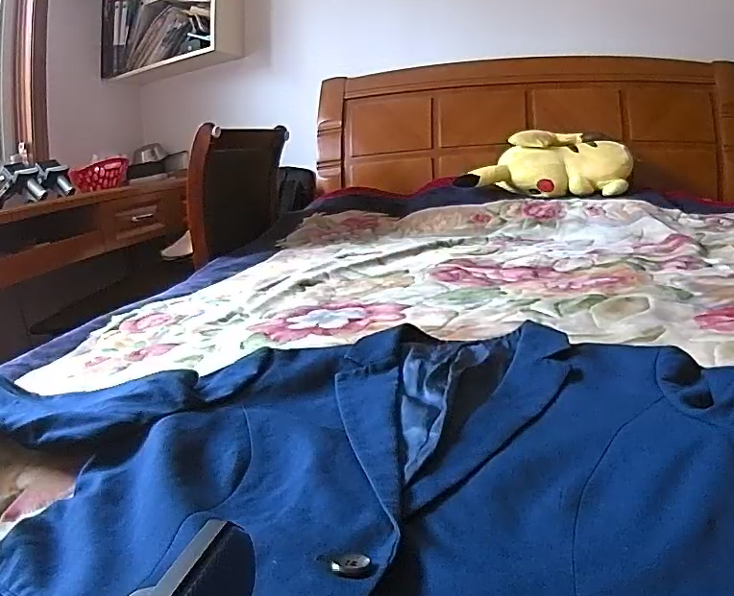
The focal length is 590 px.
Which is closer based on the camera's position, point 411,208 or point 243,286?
point 243,286

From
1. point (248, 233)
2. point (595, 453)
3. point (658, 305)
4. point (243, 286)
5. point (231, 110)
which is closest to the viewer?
point (595, 453)

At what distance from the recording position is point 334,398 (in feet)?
1.599

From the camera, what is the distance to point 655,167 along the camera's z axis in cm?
165.3

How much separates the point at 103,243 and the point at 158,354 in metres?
1.078

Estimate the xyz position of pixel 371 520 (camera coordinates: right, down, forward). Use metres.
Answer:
(-0.001, 0.114, 0.293)

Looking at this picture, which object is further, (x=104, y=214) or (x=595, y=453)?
(x=104, y=214)

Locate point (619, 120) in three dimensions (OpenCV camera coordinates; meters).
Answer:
(0.760, -0.576, 1.681)

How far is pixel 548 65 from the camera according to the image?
68.69 inches

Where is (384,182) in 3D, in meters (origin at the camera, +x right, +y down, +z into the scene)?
(0.050, -0.377, 1.926)

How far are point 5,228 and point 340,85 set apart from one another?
3.904ft

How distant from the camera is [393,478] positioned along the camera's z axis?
33.6 cm

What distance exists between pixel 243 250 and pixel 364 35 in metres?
1.001

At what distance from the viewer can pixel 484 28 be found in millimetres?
1844

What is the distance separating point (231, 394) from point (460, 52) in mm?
1727

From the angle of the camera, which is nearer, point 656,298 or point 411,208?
point 656,298

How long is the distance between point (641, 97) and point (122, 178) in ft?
5.685

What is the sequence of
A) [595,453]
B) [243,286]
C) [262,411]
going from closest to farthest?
1. [595,453]
2. [262,411]
3. [243,286]

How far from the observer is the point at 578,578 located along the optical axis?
0.728 ft

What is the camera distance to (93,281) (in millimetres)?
1674

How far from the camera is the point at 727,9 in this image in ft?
5.117

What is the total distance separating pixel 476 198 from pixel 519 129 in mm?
366

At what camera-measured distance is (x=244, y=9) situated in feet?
6.834
